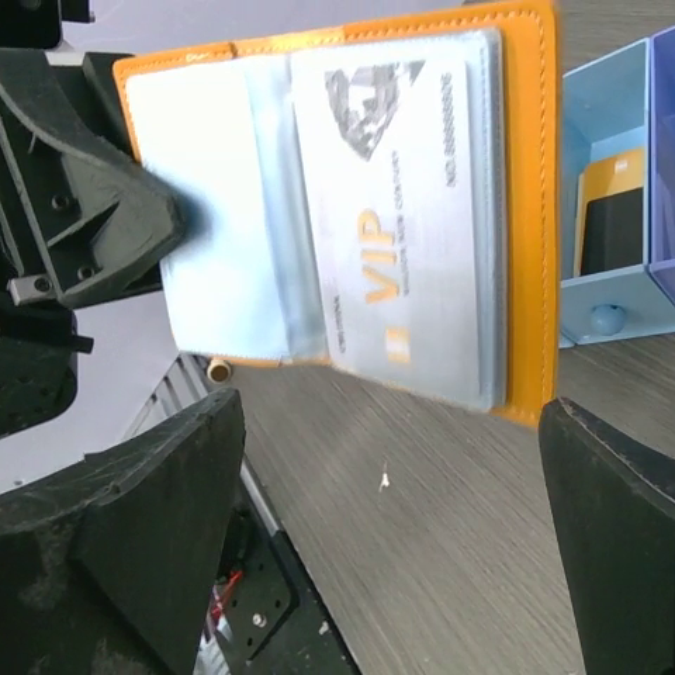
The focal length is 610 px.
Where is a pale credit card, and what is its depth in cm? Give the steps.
Position in the image: (380, 97)
Opposite edges: (384, 43), (398, 385)
Span in pixels = √((398 - 384)² + (385 - 43)²) = 342 px
Physical span ≈ 9.0 cm
Depth = focal length · physical span / span in pixels = 610 · 9.0 / 342 = 16.1 cm
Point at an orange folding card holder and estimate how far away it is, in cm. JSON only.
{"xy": [542, 137], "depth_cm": 13.6}
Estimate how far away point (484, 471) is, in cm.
40.8
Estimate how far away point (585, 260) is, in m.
0.39
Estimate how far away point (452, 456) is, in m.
0.43
